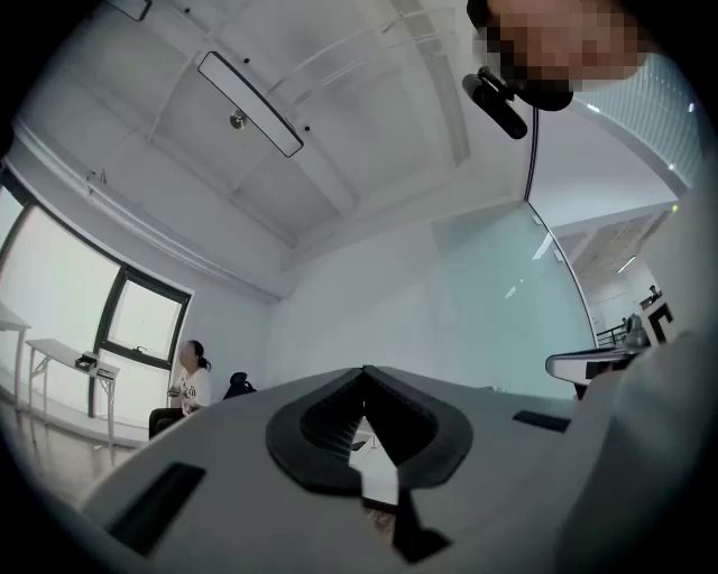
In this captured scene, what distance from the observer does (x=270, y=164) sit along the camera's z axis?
172.0 centimetres

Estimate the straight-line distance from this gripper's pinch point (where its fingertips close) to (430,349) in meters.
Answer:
1.14

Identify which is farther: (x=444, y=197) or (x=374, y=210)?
(x=374, y=210)

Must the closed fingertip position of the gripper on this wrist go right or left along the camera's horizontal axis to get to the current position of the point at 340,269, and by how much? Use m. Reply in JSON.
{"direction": "left", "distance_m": 0.225}

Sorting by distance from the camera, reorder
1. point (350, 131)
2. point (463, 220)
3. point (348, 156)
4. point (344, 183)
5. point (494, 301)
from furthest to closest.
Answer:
point (344, 183), point (348, 156), point (350, 131), point (463, 220), point (494, 301)

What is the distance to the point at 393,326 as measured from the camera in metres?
1.28

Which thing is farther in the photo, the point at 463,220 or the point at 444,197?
the point at 444,197

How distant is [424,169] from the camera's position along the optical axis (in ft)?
6.32

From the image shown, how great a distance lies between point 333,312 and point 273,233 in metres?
1.83

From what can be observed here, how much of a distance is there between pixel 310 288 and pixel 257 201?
1.64 metres

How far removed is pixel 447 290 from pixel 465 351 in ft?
1.47

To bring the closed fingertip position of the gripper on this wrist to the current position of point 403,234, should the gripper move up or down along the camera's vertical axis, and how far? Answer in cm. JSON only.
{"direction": "up", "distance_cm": 56.3}

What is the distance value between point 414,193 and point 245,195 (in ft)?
7.86

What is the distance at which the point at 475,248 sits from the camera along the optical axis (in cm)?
113.5

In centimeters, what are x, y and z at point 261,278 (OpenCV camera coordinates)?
(-119.2, -10.2, 188.4)

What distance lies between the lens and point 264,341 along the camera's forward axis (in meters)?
2.07

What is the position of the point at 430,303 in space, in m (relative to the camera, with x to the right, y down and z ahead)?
(0.520, 0.122, 1.205)

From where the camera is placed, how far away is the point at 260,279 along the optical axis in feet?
6.13

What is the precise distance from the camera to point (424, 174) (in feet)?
6.33

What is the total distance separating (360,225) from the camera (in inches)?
85.43

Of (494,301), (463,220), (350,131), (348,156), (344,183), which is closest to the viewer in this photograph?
(494,301)

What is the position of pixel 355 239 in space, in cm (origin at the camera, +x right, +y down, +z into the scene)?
(-6.3, -56.3, 195.3)

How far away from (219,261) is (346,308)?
1.40 metres

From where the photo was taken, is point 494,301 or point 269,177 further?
point 269,177

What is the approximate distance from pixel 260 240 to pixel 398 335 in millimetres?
2329

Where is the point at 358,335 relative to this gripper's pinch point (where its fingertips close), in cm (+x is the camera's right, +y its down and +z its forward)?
(-2.5, 36.1, 129.2)

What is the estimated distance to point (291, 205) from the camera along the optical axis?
2.31m
